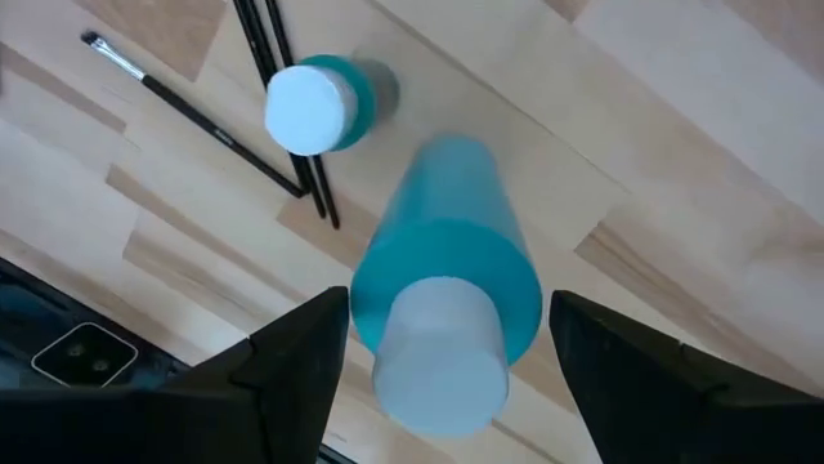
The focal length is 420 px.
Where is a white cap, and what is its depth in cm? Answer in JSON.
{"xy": [442, 367], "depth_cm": 7.9}
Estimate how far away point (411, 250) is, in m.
0.098
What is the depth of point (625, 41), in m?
0.197
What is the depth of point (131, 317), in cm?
29.3
